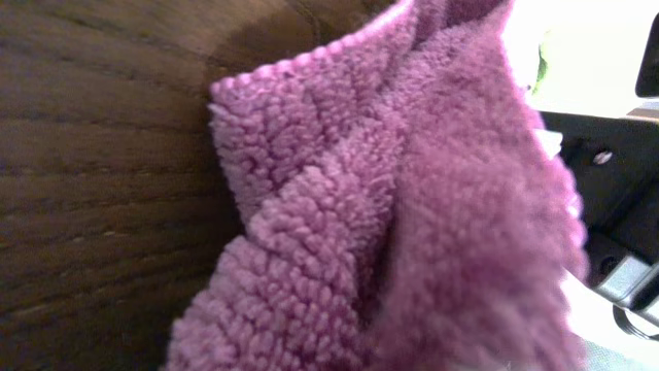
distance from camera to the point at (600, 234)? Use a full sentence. From the viewpoint of this photo, the point at (600, 234) is 0.137 m away.
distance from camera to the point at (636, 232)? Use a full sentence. From the viewpoint of this photo, the point at (636, 232) is 0.129 m away.
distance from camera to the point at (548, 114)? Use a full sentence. From the viewpoint of this photo, the point at (548, 114) is 0.151 m away.
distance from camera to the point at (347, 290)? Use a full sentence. From the viewpoint of this photo, the point at (347, 290) is 0.068 m away.
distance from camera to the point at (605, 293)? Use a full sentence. From the viewpoint of this photo, the point at (605, 293) is 0.125 m away.
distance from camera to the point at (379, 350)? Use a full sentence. From the viewpoint of this photo, the point at (379, 350) is 0.062 m away.
